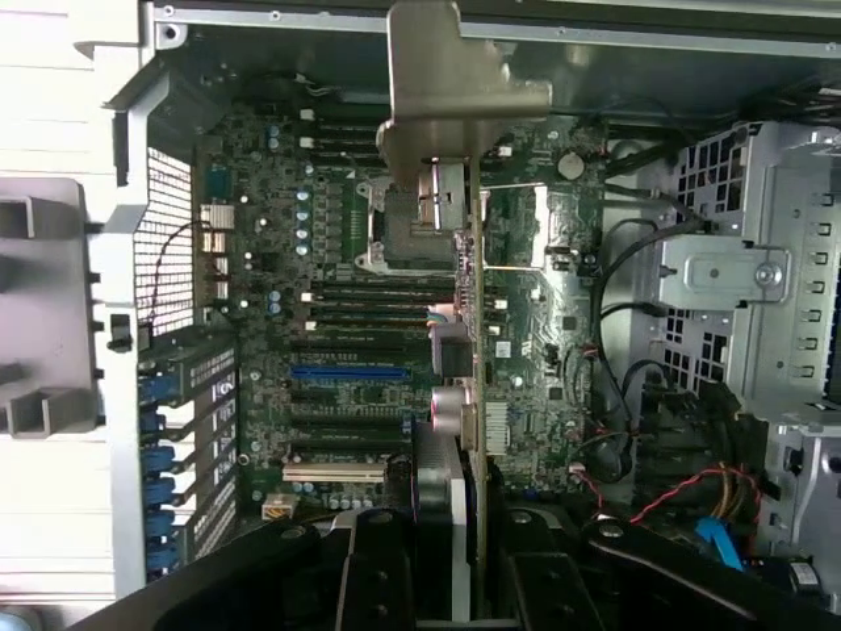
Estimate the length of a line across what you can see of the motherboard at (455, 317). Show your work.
Physical size ≈ 29.0 cm
Endpoints: (218, 310), (587, 322)
Apparent size = √((587 − 218)² + (322 − 310)²) = 369 px
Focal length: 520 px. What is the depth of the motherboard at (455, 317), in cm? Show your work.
Distance from the camera = focal length × physical size ÷ apparent size = 520 × 29.0 ÷ 369 = 40.9 cm
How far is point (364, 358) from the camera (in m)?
0.412
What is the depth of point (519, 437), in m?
0.425
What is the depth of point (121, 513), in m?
0.267
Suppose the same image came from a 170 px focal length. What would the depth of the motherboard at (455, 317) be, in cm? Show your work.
Distance from the camera = focal length × physical size ÷ apparent size = 170 × 29.0 ÷ 369 = 13.4 cm
